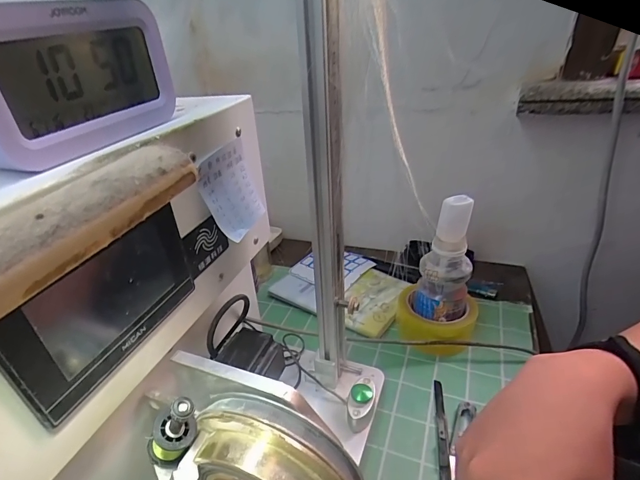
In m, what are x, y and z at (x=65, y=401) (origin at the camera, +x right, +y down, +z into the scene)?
(-0.146, 0.093, 0.192)

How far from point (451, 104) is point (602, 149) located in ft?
0.642

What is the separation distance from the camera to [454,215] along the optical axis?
46.0 cm

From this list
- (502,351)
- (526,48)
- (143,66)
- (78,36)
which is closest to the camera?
(78,36)

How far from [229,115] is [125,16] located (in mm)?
102

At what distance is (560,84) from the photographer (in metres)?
0.523

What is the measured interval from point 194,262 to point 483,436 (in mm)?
248

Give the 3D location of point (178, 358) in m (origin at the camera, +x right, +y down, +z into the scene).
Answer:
(-0.102, 0.085, 0.251)

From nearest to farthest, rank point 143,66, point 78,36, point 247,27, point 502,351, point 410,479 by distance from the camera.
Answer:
1. point 78,36
2. point 143,66
3. point 410,479
4. point 502,351
5. point 247,27

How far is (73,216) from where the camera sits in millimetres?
96

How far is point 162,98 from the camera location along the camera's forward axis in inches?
10.98

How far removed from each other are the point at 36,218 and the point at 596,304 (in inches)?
29.84

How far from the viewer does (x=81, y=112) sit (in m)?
0.219

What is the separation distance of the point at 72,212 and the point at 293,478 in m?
0.184

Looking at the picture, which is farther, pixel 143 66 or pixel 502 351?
pixel 502 351

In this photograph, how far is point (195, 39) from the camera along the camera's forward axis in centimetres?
71.2

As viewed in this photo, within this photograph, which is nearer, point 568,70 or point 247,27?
point 568,70

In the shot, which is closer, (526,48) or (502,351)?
(502,351)

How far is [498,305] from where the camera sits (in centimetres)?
59.0

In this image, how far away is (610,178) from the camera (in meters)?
0.564

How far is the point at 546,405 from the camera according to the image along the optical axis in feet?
0.844

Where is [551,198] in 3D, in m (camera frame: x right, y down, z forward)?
(0.334, -0.057, 0.600)

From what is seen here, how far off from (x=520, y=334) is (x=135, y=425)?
50.1 cm
